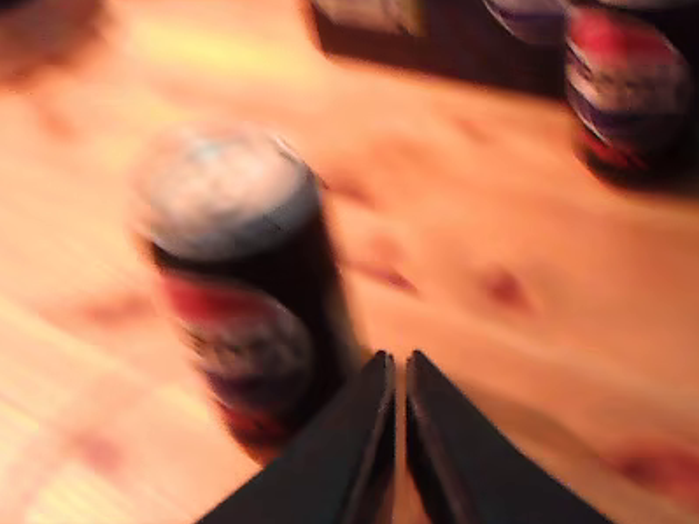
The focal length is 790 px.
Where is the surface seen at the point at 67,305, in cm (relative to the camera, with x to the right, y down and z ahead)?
(-14.1, 2.2, 40.9)

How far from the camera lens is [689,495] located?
27.1 cm

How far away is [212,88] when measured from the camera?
22.35 inches

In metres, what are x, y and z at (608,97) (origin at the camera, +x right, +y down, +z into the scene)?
(0.122, -0.078, 0.365)

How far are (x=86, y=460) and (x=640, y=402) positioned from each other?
22.0 centimetres

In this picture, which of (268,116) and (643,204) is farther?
(268,116)

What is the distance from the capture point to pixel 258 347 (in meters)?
0.271

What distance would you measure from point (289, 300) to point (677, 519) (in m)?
0.148

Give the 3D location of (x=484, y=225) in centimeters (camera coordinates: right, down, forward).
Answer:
(6.8, -1.9, 39.9)

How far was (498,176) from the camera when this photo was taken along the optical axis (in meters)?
0.428

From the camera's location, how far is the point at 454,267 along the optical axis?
14.90 inches

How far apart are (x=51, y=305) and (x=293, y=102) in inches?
8.21

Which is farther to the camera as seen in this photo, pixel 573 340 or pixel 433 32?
pixel 433 32

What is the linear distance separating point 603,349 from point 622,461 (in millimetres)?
53

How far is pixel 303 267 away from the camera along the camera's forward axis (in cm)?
25.9

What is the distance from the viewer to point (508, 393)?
0.317 meters

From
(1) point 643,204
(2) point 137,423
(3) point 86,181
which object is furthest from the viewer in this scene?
(3) point 86,181

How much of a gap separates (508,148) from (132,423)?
0.248m

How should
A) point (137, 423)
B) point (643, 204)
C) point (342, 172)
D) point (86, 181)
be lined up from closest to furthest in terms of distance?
1. point (137, 423)
2. point (643, 204)
3. point (342, 172)
4. point (86, 181)

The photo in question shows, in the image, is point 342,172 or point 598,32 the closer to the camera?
point 598,32

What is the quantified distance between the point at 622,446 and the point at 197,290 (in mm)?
163

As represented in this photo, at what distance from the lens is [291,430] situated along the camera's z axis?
11.91 inches

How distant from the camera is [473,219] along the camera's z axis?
0.403 metres
